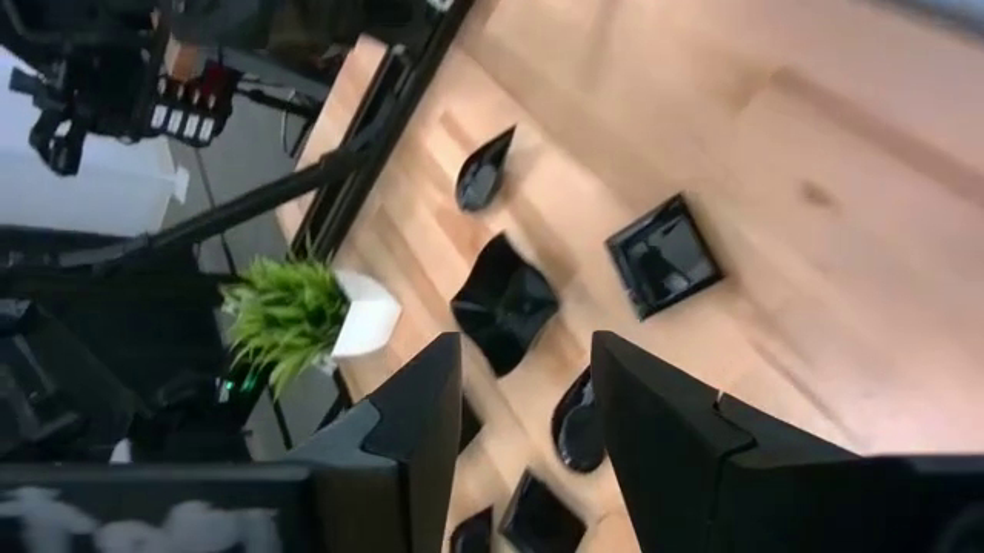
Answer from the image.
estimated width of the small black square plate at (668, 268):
2.2 inches.
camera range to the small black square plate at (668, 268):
12.8 inches.
